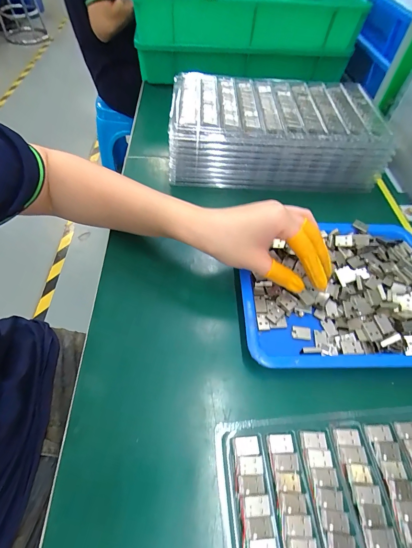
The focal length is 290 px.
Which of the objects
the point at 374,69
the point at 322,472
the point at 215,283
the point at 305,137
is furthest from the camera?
the point at 374,69

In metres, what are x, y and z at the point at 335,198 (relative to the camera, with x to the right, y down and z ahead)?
(0.192, -0.112, 0.427)

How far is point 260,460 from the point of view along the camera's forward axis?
0.223 meters

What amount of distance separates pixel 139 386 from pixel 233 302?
0.422 feet

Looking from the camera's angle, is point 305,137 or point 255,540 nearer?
point 255,540

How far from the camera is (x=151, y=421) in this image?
24.1cm

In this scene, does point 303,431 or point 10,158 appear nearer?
point 303,431

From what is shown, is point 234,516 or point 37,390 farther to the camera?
point 37,390

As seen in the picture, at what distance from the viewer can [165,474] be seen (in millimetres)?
222

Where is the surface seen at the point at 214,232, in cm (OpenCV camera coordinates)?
(0.8, -3.7, 26.0)

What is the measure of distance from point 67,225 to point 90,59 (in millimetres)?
679

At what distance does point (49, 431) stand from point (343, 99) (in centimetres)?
59.7

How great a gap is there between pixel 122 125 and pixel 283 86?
87.4cm

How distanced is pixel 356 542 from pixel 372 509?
2.4 centimetres

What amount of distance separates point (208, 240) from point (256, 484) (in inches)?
7.77

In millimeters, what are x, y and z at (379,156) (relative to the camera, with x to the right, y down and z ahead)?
(229, -156, 380)

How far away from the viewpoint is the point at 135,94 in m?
1.030

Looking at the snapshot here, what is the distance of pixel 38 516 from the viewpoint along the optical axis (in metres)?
0.318

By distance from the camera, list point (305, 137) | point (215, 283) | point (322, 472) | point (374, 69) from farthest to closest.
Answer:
1. point (374, 69)
2. point (305, 137)
3. point (215, 283)
4. point (322, 472)

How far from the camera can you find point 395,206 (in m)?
0.408

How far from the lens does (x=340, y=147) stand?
380 mm

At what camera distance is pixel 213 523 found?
204 mm

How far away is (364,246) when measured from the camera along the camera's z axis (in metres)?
0.334
